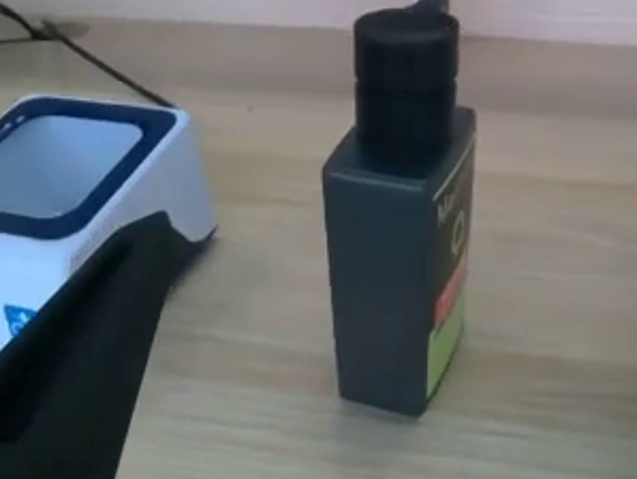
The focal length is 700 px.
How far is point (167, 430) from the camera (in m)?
0.260
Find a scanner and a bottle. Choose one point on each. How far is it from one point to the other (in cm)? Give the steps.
Scanner: pixel (33, 217), depth ≈ 26.8 cm
Bottle: pixel (400, 242), depth ≈ 21.3 cm
Offset in the image plane ≈ 14.1 cm
Depth offset = 26.8 − 21.3 = 5.5 cm
Straight-line distance = √(offset in the image plane² + depth offset²) = √(14.1² + 5.5²) = 15.1 cm
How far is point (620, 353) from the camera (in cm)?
28.6
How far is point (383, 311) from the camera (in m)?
0.232
